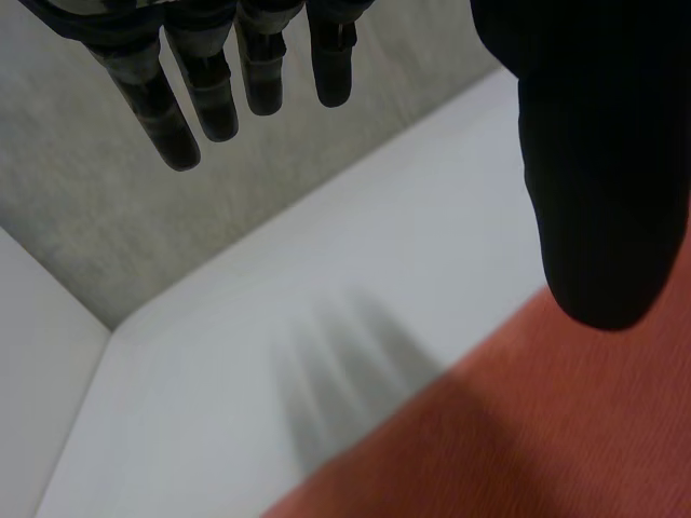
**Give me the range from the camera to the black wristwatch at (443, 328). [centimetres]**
not in view

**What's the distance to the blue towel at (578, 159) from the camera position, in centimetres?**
not found

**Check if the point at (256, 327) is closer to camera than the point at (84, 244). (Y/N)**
Y

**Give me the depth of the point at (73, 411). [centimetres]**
around 45.2 cm

